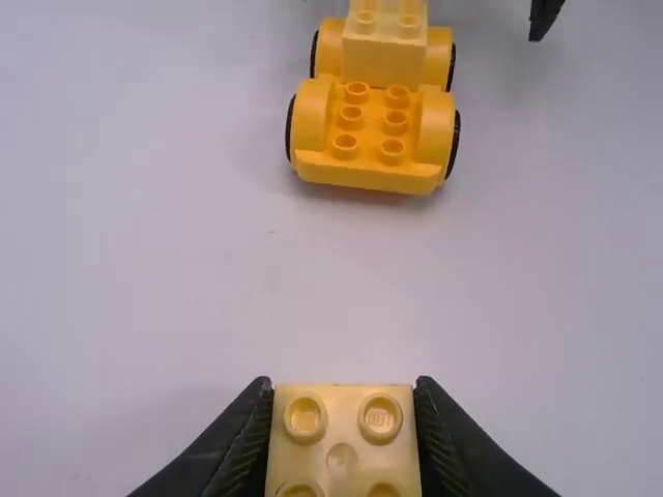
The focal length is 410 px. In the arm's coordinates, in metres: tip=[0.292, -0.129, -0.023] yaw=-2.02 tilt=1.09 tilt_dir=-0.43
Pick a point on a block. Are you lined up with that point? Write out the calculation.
Block: at (343, 455)
Spot straight below the gripper: (342, 399)
Offset right in the picture: about 0.000 m
Offset up in the picture: about -0.013 m
Picture right, in the arm's axes = (cos(yaw), sin(yaw)) = (cos(-2.02), sin(-2.02)) = (-0.434, -0.901)
Picture up, in the arm's axes = (-sin(yaw), cos(yaw)) = (0.901, -0.434)
Move = offset right * picture right + offset up * picture up = 0.000 * (-0.434, -0.901) + (-0.013) * (0.901, -0.434) = (-0.012, 0.006) m
Target = tip + move = (0.292, -0.129) + (-0.012, 0.006) = (0.280, -0.123) m
Distance to move = sqrt((-0.012)^2 + 0.006^2) = 0.013 m
Lined up (within 0.02 m)? 0.013 < 0.02, so yes
